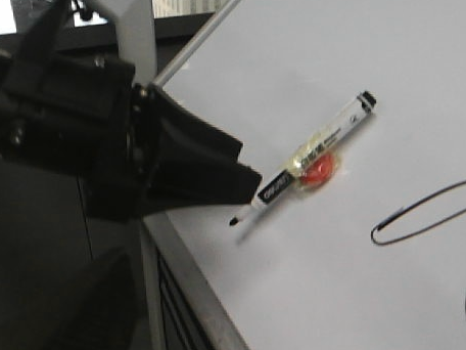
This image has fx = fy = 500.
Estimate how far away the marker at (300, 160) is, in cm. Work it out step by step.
Real size ≈ 13.7 cm
Edge pixels: (230, 225), (372, 96)
Apparent size = √((372 - 230)² + (225 - 96)²) = 192 px
Distance = focal length · real size / apparent size = 500 · 13.7 / 192 = 35.7 cm
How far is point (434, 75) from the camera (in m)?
0.36
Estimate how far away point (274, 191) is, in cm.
35.5
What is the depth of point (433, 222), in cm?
30.4
